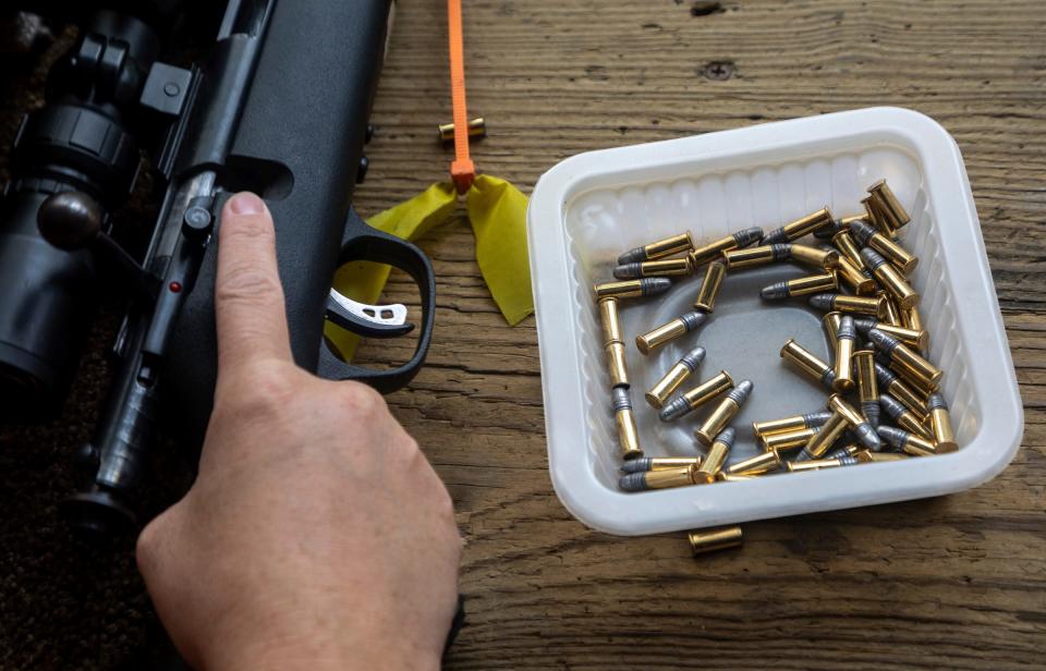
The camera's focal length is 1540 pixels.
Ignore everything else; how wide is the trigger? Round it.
1 centimeter
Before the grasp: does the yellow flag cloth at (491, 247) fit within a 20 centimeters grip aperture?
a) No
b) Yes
b
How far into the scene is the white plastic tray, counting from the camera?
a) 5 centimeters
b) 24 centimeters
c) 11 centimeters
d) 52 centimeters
d
